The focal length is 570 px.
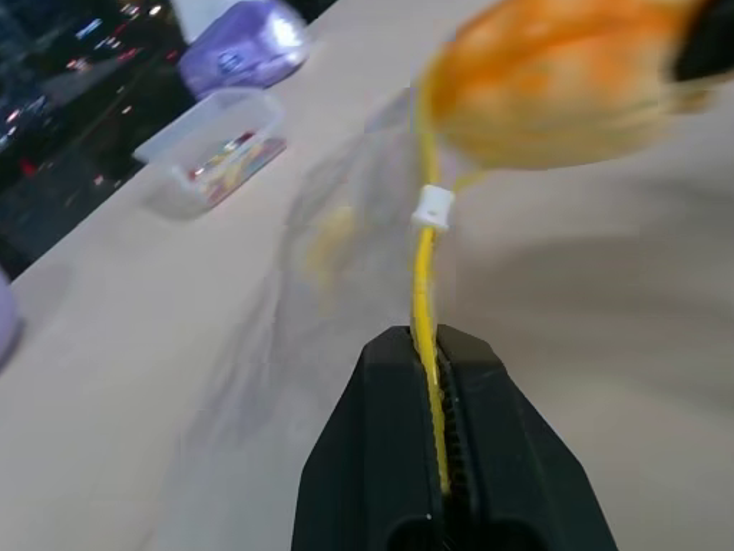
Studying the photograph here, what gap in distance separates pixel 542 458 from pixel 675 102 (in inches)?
4.06

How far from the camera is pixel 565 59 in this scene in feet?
0.423

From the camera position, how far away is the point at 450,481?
66 mm

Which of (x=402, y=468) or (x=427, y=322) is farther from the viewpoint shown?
(x=427, y=322)

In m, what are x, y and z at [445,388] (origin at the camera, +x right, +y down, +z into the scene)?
(0.011, 0.015, 0.075)

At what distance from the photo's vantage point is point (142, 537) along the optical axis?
0.220 meters

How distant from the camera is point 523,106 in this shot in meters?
0.136

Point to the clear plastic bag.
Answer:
(321, 264)

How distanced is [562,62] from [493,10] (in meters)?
0.026

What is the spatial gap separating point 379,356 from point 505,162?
0.301 feet

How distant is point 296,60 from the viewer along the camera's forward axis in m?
0.596

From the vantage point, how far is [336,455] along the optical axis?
0.217 feet

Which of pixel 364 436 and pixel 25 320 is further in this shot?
pixel 25 320

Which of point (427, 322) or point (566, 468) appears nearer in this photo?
point (566, 468)

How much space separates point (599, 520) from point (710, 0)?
11.6cm

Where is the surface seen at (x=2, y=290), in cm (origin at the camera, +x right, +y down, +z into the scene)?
(-24.5, 1.0, 37.6)

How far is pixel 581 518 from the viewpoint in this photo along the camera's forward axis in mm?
59

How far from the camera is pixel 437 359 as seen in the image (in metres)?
0.080
